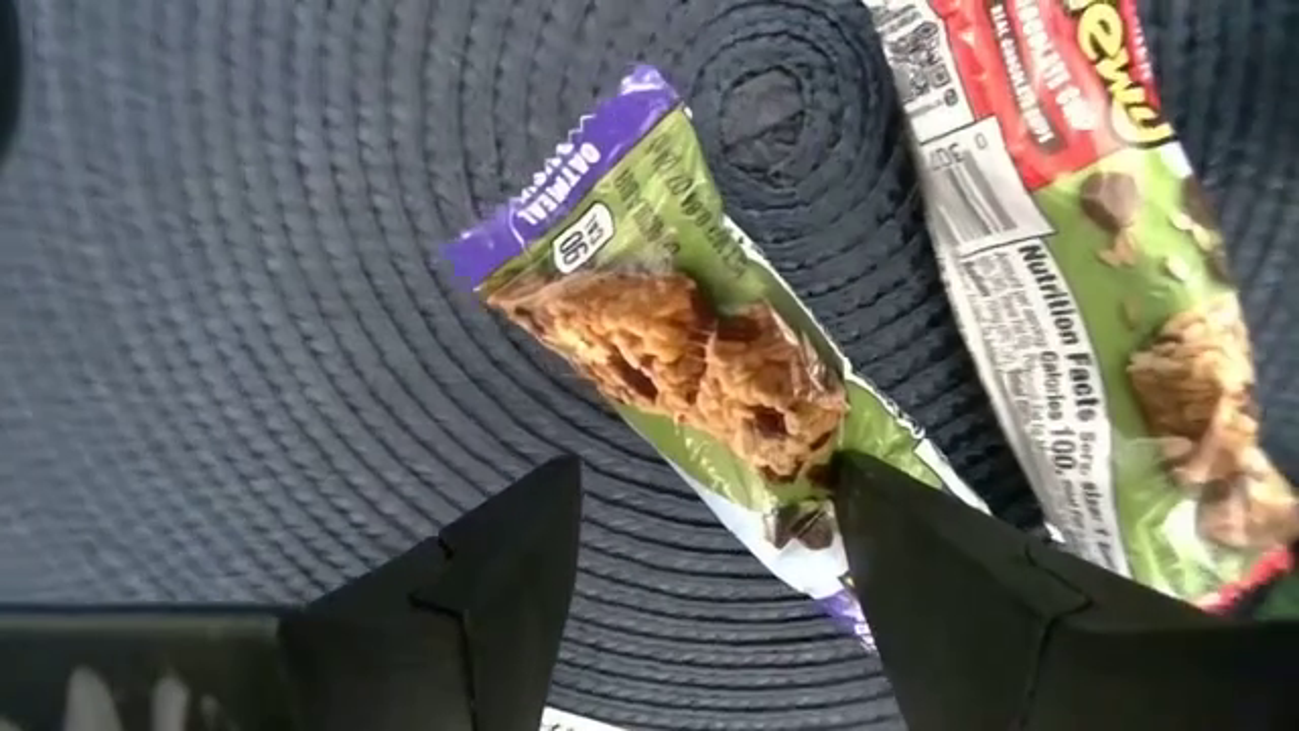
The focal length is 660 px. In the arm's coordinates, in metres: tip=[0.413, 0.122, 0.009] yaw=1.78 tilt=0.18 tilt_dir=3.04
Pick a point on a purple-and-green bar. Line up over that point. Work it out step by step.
Purple-and-green bar: at (691, 376)
Spot straight below the gripper: (714, 486)
Gap right in the picture ≈ -0.006 m
Gap up in the picture ≈ 0.021 m
Picture right, in the arm's axes = (cos(yaw), sin(yaw)) = (cos(1.78), sin(1.78)) = (-0.208, 0.978)
Picture up, in the arm's axes = (-sin(yaw), cos(yaw)) = (-0.978, -0.208)
Move = gap right * picture right + gap up * picture up = -0.006 * (-0.208, 0.978) + 0.021 * (-0.978, -0.208) = (-0.019, -0.010) m
Goal = tip + move = (0.413, 0.122) + (-0.019, -0.010) = (0.394, 0.112) m
Distance to move = sqrt((-0.019)^2 + (-0.010)^2) = 0.021 m
Lined up to begin with (within 0.02 m)? 0.021 >= 0.02, so no
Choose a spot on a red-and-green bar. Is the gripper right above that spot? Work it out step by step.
Red-and-green bar: at (1074, 285)
Spot straight below the gripper: (714, 486)
Gap right in the picture ≈ 0.049 m
Gap up in the picture ≈ 0.034 m
Picture right, in the arm's axes = (cos(yaw), sin(yaw)) = (cos(1.78), sin(1.78)) = (-0.208, 0.978)
Picture up, in the arm's axes = (-sin(yaw), cos(yaw)) = (-0.978, -0.208)
Move = gap right * picture right + gap up * picture up = 0.049 * (-0.208, 0.978) + 0.034 * (-0.978, -0.208) = (-0.043, 0.041) m
Goal = tip + move = (0.413, 0.122) + (-0.043, 0.041) = (0.370, 0.163) m
Distance to move = sqrt((-0.043)^2 + 0.041^2) = 0.059 m
Lined up (within 0.02 m)? 0.059 >= 0.02, so no
